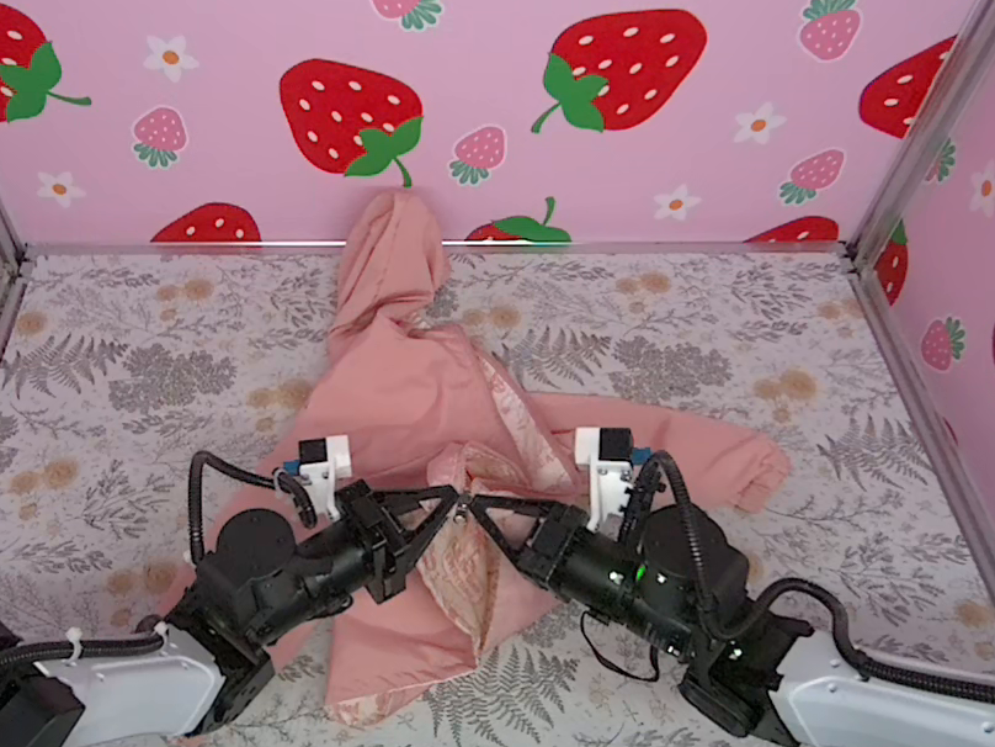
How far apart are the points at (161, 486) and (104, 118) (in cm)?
46.2
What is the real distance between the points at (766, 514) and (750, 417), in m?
0.129
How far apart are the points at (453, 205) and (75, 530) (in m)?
0.626
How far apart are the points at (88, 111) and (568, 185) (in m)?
0.621
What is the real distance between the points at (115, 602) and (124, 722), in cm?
37.4
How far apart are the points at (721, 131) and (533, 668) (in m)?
0.697
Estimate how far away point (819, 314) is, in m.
1.177
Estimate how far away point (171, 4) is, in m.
0.999
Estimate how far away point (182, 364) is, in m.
1.117
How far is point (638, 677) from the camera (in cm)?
70.6
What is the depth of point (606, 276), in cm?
121.4
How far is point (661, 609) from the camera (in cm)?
64.9
